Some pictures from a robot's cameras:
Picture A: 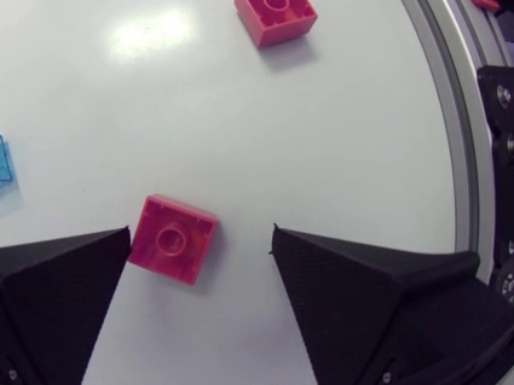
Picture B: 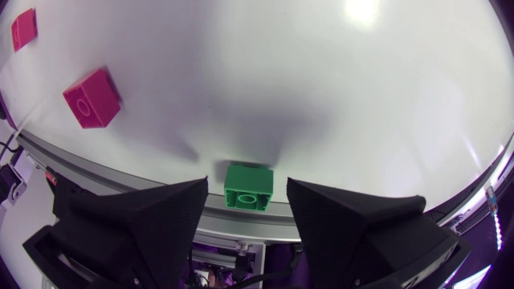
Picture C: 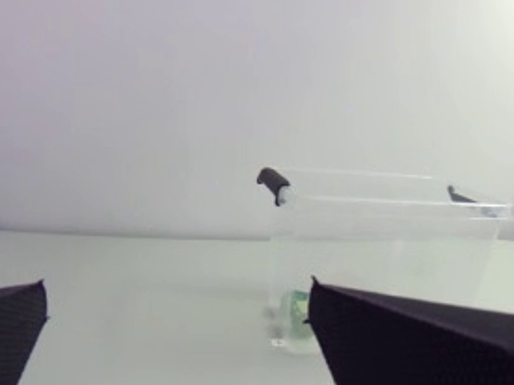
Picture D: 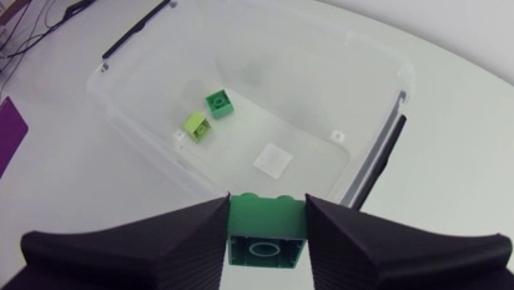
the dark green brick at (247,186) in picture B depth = 11.7 cm.
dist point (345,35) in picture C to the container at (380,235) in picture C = 52.2 cm.
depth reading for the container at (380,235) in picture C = 40.2 cm.
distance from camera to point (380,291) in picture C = 42.5 cm.
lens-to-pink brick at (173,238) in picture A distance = 11.6 cm.
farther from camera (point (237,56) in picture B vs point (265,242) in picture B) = Point (265,242) in picture B.
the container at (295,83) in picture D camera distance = 32.9 cm.
